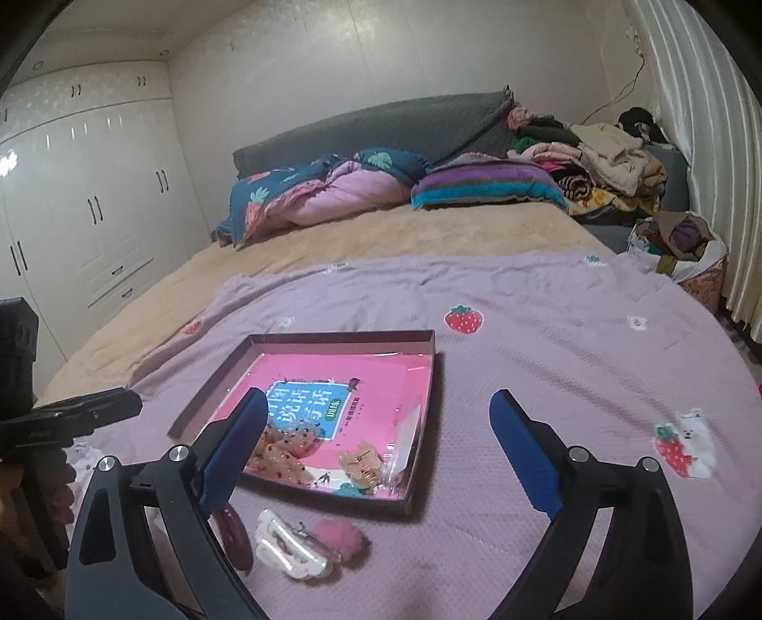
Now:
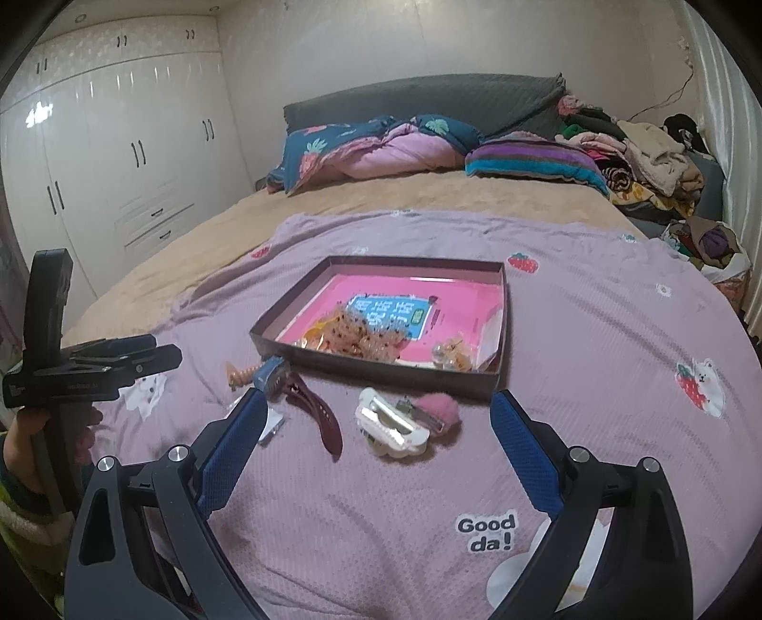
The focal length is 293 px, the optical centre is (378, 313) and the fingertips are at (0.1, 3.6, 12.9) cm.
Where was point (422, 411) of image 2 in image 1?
[318, 541]
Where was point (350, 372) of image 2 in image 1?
[257, 483]
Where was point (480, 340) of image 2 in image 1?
[396, 442]
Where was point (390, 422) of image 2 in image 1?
[288, 547]
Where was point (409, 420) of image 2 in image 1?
[307, 548]
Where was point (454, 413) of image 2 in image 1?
[351, 545]
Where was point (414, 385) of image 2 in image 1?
[320, 502]
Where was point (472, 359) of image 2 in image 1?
[384, 469]
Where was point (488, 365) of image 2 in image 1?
[400, 480]
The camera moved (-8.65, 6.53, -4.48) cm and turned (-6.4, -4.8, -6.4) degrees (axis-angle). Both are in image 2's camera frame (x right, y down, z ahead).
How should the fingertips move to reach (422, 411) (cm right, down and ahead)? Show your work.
In image 1: (318, 541)
Lens distortion: too large to triangulate
Estimated depth ≈ 23.8 cm
Right of the camera ≈ 3.7 cm
Down from the camera ≈ 8.3 cm
From the fingertips = (right, down, depth) - fingertips = (3.7, 8.3, 23.8) - (0.1, 3.6, 12.9) = (3.6, 4.7, 10.9) cm
Between the fingers? no
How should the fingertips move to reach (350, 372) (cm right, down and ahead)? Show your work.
In image 1: (257, 483)
Lens distortion: too large to triangulate
Estimated depth ≈ 31.0 cm
Right of the camera = (x - centre x) · depth / focal length = (350 - 378) · 31.0 / 293 = -3.0 cm
Down from the camera = (y - centre y) · depth / focal length = (372 - 313) · 31.0 / 293 = 6.2 cm
From the fingertips = (right, down, depth) - fingertips = (-3.0, 6.2, 31.0) - (0.1, 3.6, 12.9) = (-3.1, 2.6, 18.1) cm
Between the fingers? no
